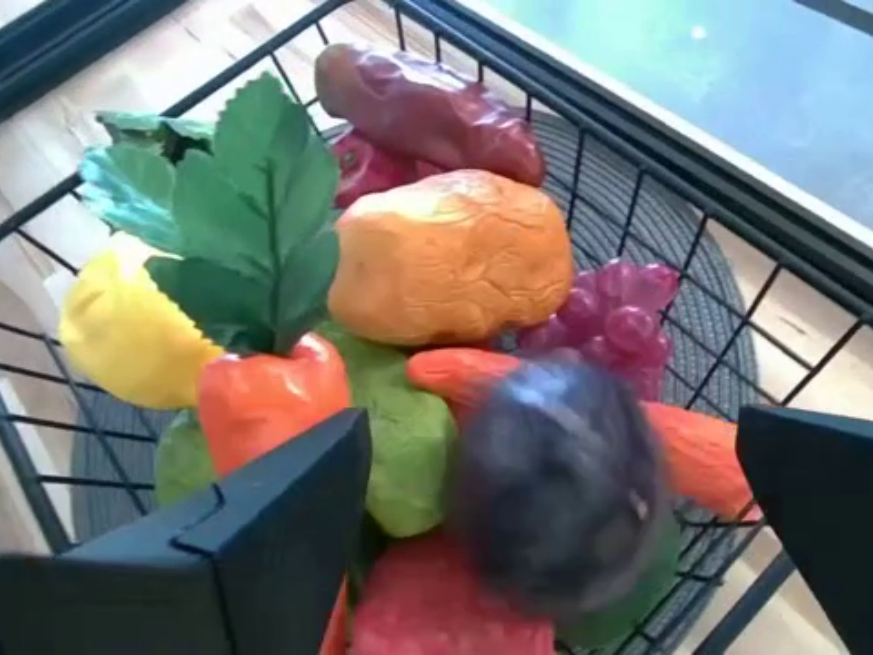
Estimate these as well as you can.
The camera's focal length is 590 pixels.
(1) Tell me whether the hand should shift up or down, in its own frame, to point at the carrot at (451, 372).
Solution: down
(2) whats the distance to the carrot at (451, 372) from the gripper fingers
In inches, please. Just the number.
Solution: 3
